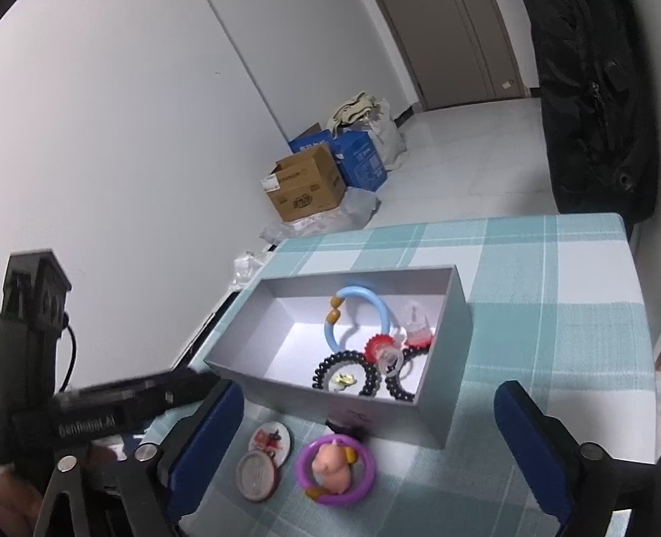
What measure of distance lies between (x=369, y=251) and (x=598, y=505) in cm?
34.0

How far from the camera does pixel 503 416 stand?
8.8 centimetres

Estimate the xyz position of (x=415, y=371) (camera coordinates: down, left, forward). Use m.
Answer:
(0.073, -0.060, 0.215)

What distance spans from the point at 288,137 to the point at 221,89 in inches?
16.35

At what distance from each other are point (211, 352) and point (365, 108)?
142.0 centimetres

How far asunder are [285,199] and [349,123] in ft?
1.688

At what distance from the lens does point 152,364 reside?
996 millimetres

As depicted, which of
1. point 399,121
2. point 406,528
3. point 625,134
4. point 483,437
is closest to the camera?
point 406,528

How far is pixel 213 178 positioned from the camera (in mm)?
1167

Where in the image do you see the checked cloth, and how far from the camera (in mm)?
[561,327], 178 mm

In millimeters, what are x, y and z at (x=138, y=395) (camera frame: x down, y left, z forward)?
(62, 102, 136)

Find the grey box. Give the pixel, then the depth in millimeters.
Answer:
[449, 348], 170 millimeters

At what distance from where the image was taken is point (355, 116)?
1.394 metres

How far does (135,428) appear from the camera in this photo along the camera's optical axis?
0.123 metres

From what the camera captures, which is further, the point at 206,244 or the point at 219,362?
the point at 206,244

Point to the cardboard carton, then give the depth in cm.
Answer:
(305,188), 121.5 cm

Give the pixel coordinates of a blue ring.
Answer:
[360, 319]

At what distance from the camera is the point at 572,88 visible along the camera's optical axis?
252 mm

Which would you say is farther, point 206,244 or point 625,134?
point 206,244

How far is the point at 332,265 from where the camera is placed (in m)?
0.381

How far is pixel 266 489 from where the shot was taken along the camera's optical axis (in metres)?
0.186
